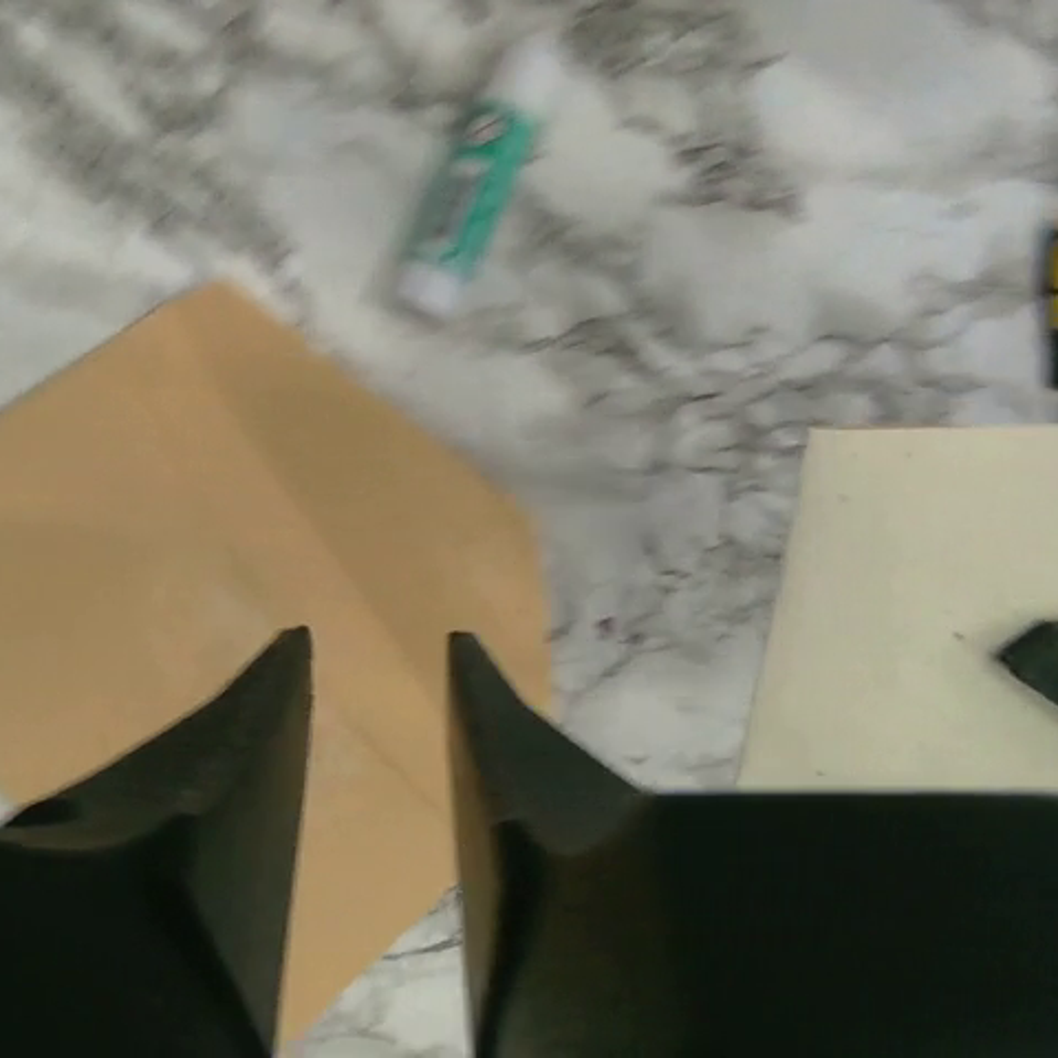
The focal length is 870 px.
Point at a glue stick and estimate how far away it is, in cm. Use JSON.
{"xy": [470, 188], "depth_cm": 23.9}
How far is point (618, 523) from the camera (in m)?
0.316
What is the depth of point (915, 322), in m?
0.373
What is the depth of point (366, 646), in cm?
27.4
